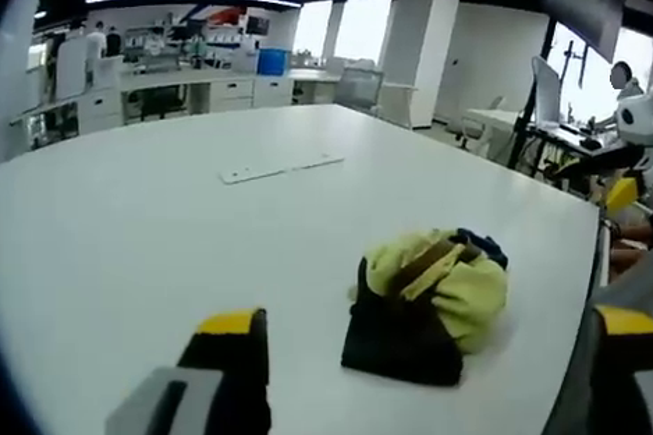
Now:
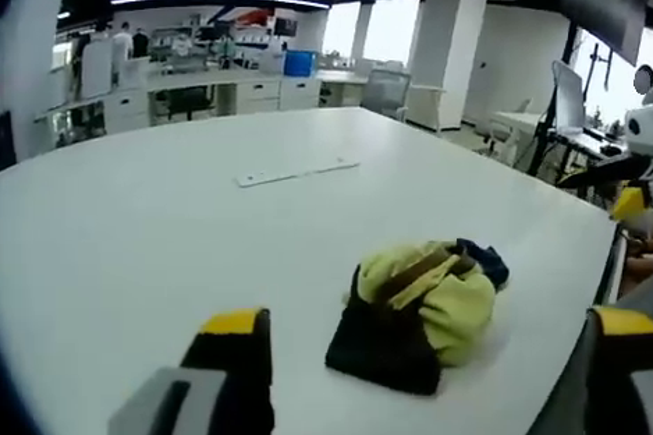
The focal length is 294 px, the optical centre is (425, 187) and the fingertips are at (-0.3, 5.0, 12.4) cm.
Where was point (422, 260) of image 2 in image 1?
[430, 248]
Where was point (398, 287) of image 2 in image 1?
[410, 278]
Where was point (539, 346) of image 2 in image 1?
[545, 331]
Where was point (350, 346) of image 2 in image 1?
[363, 338]
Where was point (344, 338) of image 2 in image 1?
[357, 331]
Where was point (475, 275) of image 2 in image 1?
[483, 261]
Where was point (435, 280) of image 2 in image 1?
[446, 269]
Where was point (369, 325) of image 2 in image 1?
[381, 317]
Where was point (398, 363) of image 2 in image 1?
[410, 353]
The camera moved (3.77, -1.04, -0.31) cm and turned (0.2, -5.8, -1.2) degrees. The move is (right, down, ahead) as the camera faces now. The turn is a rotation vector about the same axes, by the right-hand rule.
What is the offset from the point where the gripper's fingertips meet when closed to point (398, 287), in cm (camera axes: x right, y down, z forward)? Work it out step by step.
Match in image 1: (410, 278)
Lens distortion: small
With the camera's turn undone = (410, 278) rotated by (-0.2, 5.8, 1.2) degrees = (438, 279)
Shift in x = 438 - 398 = 40 px
Pixels from centre = 438 - 425 = 13 px
Depth = (focal length × move right - pixels from centre × move ahead) / shift = (294 × 3.77 - 13 × (-0.31)) / 40 = (1108.38 - (-4.03)) / 40 = 1112.41 / 40 = 27.8 cm
Right of the camera ≈ -2.6 cm
Down from the camera ≈ 10.0 cm
From the fingertips = (right, down, depth) - fingertips = (-2.6, 10.0, 27.8) - (-0.3, 5.0, 12.4) = (-2.3, 5.0, 15.4) cm
Would the fingertips close on that exact spot? no
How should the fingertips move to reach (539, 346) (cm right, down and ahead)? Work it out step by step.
Match in image 1: (545, 331)
Lens distortion: noticeable, but triangulation still works here
With the camera's turn undone = (545, 331) rotated by (-0.2, 5.8, 1.2) degrees = (578, 342)
Shift in x = 578 - 539 = 39 px
Pixels from centre = 578 - 425 = 153 px
Depth = (focal length × move right - pixels from centre × move ahead) / shift = (294 × 3.77 - 153 × (-0.31)) / 39 = (1108.38 - (-47.43)) / 39 = 1155.81 / 39 = 29.6 cm
Right of the camera ≈ 13.8 cm
Down from the camera ≈ 19.1 cm
From the fingertips = (right, down, depth) - fingertips = (13.8, 19.1, 29.6) - (-0.3, 5.0, 12.4) = (14.1, 14.1, 17.2) cm
Would the fingertips close on that exact spot? no
